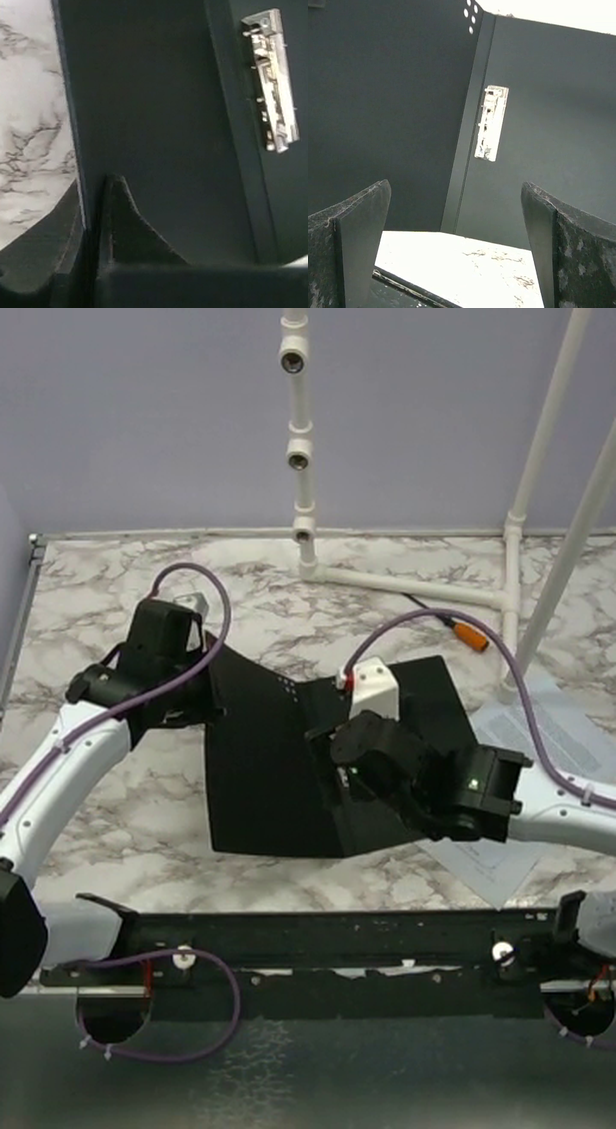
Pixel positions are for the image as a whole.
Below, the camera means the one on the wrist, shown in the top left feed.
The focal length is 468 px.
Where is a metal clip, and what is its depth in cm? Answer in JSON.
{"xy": [269, 79], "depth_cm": 32.7}
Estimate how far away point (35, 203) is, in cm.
29.6
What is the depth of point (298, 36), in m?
0.330
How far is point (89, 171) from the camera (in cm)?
13.1
